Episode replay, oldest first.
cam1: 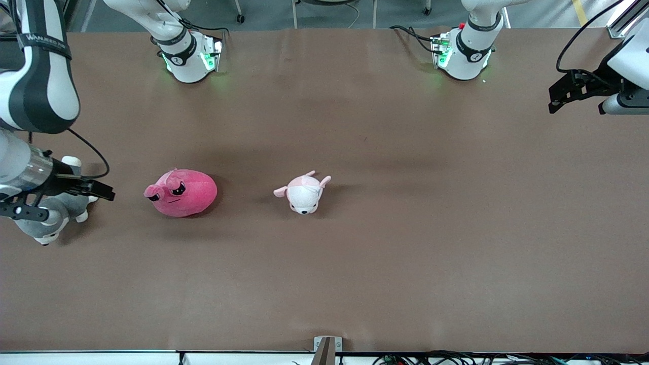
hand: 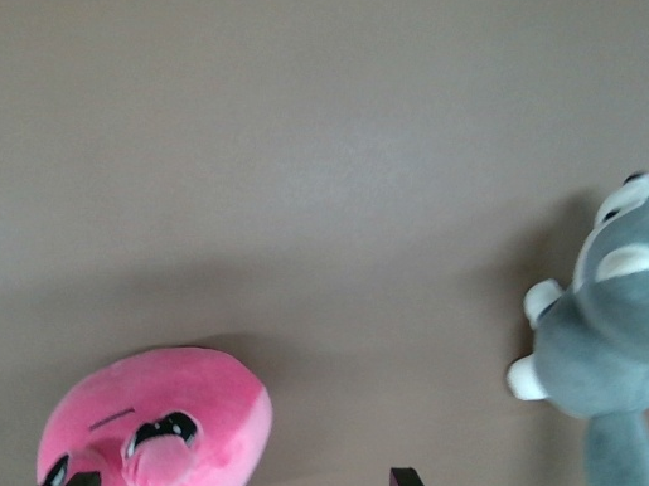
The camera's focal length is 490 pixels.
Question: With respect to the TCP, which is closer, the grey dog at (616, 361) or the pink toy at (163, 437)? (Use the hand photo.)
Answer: The pink toy.

